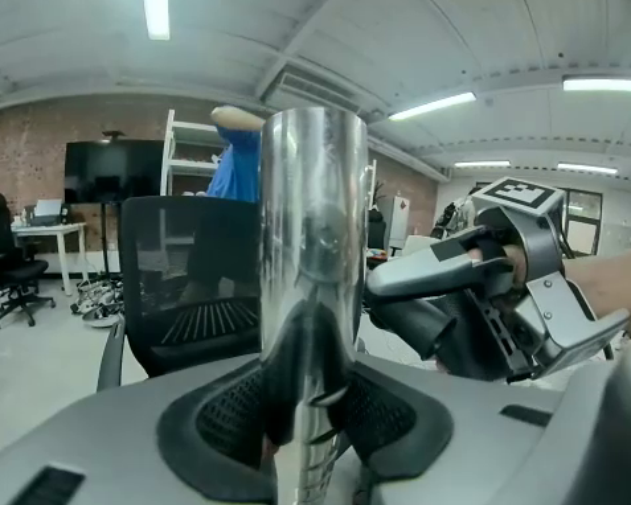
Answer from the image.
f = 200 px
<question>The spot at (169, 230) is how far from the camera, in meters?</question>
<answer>It's about 0.524 m away.</answer>
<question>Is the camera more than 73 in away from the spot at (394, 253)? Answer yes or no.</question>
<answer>Yes</answer>
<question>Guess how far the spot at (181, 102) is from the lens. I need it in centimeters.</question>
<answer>Maybe 218.5 cm.</answer>
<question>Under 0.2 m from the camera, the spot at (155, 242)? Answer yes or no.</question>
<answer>No</answer>
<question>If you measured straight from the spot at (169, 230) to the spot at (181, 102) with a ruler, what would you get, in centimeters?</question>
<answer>About 309.4 cm, straight-line.</answer>
